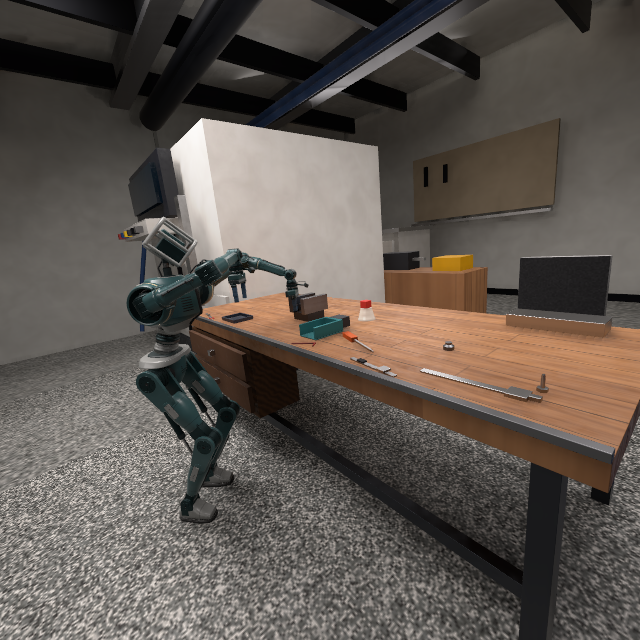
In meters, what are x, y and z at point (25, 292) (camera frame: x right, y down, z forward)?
(-4.551, -0.425, 4.969)

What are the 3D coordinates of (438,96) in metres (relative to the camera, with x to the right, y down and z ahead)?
(2.408, -4.542, 6.534)

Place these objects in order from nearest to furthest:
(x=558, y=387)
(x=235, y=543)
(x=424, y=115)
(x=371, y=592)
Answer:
1. (x=558, y=387)
2. (x=371, y=592)
3. (x=235, y=543)
4. (x=424, y=115)

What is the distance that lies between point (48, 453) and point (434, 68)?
7.952 metres

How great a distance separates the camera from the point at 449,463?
6.331ft

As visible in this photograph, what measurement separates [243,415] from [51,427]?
5.669 feet

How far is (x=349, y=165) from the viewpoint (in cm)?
412.2

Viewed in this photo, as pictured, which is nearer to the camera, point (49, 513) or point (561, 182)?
point (49, 513)

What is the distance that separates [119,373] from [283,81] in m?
5.746

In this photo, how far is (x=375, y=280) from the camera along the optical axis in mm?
4714

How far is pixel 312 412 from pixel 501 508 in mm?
1447

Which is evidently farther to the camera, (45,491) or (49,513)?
(45,491)

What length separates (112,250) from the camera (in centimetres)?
561.9

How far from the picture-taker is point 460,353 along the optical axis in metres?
1.326

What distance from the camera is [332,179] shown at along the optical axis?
3.974m

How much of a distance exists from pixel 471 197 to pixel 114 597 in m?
7.265

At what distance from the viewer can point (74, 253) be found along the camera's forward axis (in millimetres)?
5291

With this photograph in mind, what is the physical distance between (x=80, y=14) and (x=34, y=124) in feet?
7.664

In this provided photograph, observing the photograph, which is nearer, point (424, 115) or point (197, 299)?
point (197, 299)

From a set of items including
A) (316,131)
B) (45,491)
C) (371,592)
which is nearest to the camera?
(371,592)

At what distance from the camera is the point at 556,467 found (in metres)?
0.756

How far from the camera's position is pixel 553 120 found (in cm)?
514.2

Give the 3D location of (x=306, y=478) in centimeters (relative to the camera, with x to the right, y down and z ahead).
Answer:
(-8.1, 94.7, 192.1)
